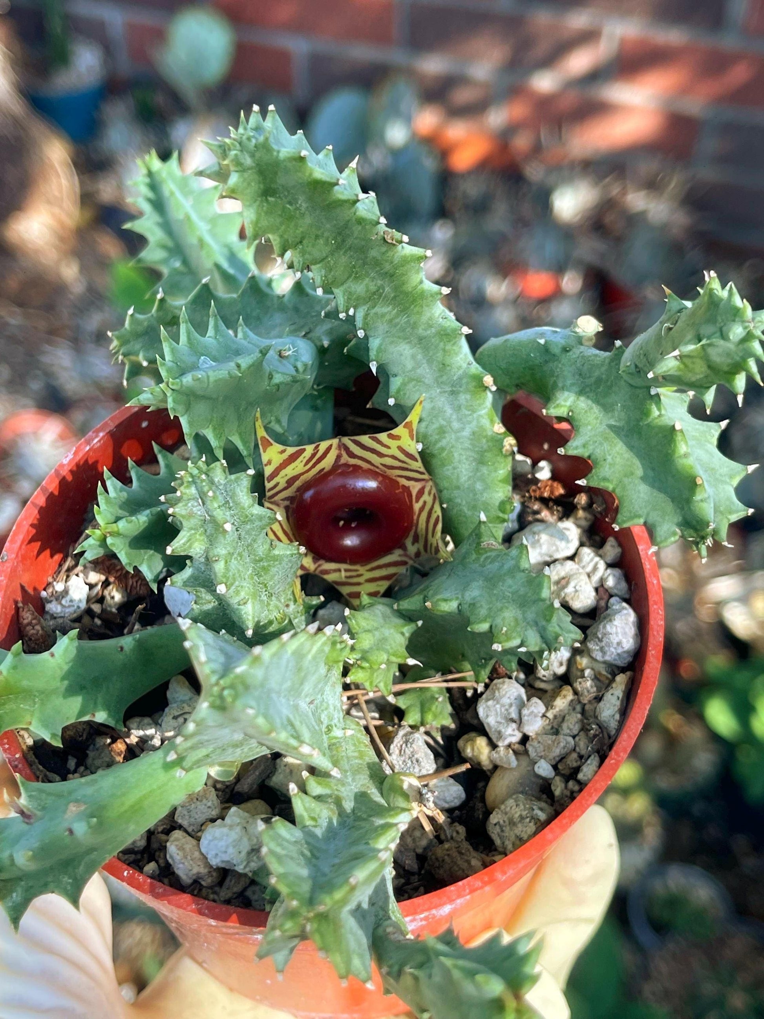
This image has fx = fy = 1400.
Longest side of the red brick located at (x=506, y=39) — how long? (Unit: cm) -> About 19.3 centimeters
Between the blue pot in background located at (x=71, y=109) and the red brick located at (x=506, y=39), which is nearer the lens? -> The red brick
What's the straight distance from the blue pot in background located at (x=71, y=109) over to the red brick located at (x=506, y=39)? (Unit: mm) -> About 553 millimeters
